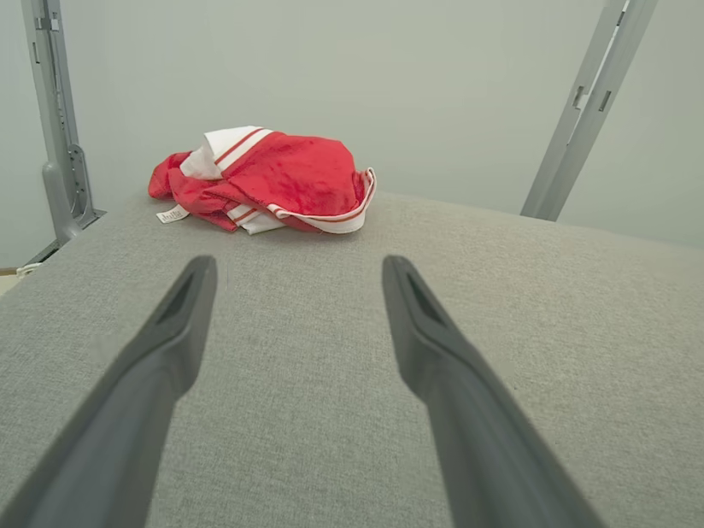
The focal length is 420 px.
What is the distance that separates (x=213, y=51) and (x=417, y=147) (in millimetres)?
430

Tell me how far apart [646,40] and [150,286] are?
2.790ft

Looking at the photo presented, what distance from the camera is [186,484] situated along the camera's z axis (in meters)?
0.213

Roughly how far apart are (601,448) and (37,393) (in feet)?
1.131

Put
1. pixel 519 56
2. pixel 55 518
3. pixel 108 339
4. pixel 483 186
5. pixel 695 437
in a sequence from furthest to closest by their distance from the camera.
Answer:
pixel 483 186 → pixel 519 56 → pixel 695 437 → pixel 108 339 → pixel 55 518

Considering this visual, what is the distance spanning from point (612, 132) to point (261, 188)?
70.8 cm

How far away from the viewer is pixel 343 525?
0.714 feet

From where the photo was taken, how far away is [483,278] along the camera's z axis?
40.2 cm

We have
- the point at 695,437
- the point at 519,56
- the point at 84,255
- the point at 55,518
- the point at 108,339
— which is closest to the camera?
the point at 55,518

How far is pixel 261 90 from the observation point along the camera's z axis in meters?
0.775

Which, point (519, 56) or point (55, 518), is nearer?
point (55, 518)

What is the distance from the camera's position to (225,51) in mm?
737

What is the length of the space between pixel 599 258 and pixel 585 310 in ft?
0.408

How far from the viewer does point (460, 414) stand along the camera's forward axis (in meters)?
0.072

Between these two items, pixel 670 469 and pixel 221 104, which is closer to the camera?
pixel 670 469

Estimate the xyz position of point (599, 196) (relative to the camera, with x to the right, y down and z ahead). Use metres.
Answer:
(0.468, -0.132, 0.872)

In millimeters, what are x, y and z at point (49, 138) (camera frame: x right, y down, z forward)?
(-573, -239, 698)

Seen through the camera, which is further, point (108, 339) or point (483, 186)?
point (483, 186)

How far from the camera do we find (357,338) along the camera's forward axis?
12.18 inches

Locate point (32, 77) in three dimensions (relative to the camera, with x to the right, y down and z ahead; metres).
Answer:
(-0.553, -0.328, 0.628)

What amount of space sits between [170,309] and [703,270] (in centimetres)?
60.2

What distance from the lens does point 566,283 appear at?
1.382 ft

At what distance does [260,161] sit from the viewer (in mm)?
395
